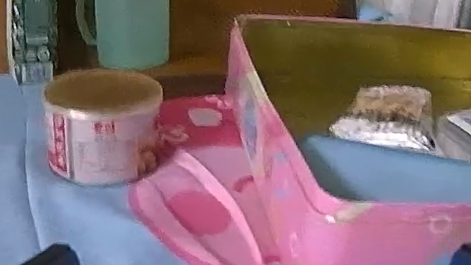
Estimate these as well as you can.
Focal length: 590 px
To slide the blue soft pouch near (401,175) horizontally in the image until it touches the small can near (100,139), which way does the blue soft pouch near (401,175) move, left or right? Left
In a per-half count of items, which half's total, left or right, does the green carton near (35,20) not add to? Right
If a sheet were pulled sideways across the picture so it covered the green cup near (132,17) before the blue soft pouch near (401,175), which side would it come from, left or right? Left
